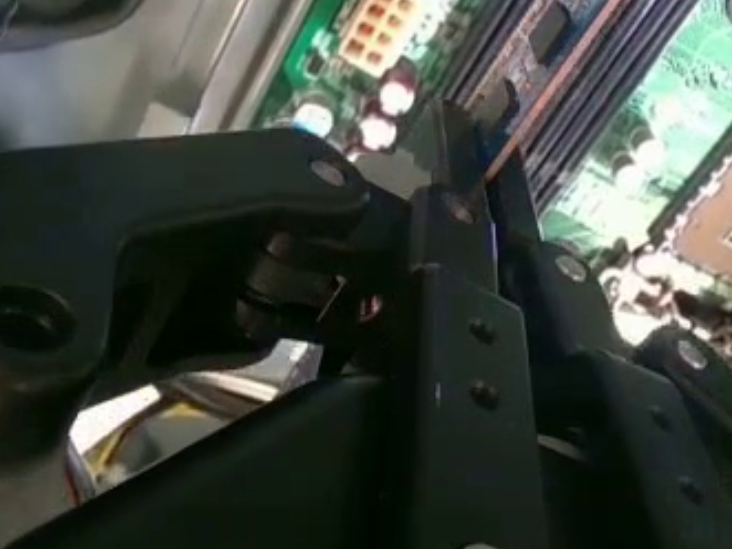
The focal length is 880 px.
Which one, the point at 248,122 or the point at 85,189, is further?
the point at 248,122

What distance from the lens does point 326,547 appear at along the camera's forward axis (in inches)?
2.82

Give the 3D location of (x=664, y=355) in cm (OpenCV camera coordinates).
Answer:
(3.8, 1.0, 11.1)

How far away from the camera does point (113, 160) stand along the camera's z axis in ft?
0.30

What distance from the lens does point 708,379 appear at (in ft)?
0.36

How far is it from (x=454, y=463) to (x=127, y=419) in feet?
0.58

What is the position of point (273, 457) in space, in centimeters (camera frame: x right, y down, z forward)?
(-0.8, 1.5, 7.8)

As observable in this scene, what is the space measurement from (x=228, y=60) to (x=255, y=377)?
94 mm

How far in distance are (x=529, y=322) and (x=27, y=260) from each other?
2.45 inches

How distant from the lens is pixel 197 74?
20.3cm

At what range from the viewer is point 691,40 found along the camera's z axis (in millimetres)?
178

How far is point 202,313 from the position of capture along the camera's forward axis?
106mm

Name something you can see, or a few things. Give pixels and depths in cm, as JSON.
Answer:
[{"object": "ram", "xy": [598, 14], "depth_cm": 16.4}]

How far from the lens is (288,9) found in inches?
7.41

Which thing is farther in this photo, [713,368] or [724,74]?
[724,74]

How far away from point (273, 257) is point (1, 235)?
34 mm

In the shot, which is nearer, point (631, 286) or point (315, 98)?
point (315, 98)

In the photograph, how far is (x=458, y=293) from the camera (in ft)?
0.32
